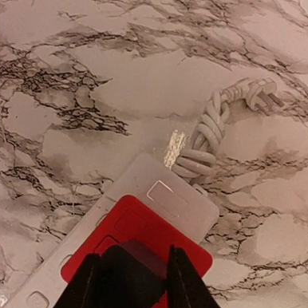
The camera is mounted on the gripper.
whats the distance to the red cube at [141, 227] from the gripper fingers
[1] 10 cm
[2] 2 cm
[3] 6 cm
[4] 4 cm
Answer: [4] 4 cm
